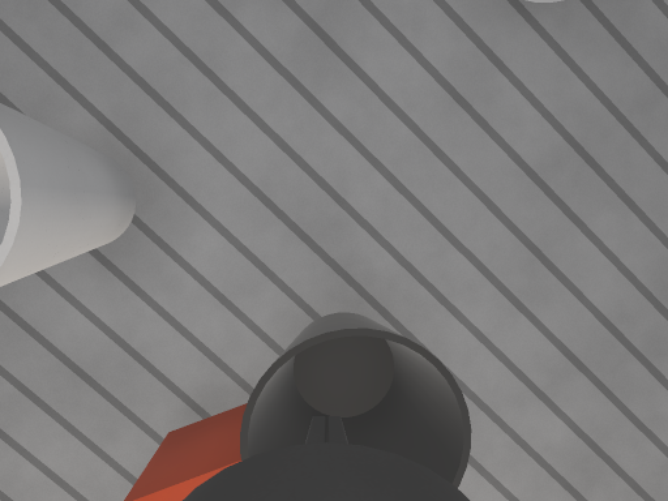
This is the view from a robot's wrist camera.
remaining stroke from the jaw tips to the cup located at column 55, row 197 (cm):
1
left/right shift for the block (cm; use signs: + is left):
6
the cup located at column 363, row 394 distance from viewpoint (cm):
25
in-plane offset from the gripper axis to the surface at column 639, row 440 (cm; count left and down as positive):
(-19, 6)
depth reading for the block (cm):
21
